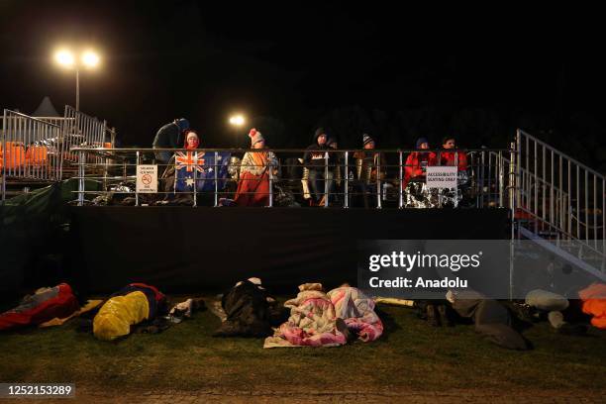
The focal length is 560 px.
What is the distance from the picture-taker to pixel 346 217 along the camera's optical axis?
10125mm

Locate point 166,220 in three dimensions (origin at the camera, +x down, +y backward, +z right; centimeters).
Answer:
(33, -1008, -245)

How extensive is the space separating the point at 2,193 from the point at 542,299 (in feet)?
30.4

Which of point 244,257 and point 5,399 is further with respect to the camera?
point 244,257

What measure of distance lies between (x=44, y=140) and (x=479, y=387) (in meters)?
9.16

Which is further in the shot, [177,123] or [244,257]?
[177,123]

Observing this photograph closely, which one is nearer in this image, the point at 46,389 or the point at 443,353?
the point at 46,389

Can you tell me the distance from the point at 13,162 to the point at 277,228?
192 inches

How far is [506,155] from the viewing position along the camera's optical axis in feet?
44.3

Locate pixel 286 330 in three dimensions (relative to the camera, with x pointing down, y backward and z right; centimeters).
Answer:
(180, -785, -23)

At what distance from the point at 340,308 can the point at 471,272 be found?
317cm

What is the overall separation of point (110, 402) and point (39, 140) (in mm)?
6762

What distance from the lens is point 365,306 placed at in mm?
8438

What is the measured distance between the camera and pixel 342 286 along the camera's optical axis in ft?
29.8

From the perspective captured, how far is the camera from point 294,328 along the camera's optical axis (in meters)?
7.91

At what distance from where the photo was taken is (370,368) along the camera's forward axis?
21.9ft

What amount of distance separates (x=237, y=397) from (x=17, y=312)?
4350 millimetres

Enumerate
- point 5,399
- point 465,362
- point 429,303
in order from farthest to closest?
point 429,303 → point 465,362 → point 5,399

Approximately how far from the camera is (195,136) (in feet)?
37.1

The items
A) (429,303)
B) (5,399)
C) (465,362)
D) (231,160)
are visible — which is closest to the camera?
(5,399)

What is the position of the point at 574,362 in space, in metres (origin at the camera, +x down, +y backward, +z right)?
(1.99, -6.94, 3.37)

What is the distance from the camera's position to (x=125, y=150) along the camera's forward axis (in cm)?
977

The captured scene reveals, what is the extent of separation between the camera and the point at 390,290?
10141 millimetres
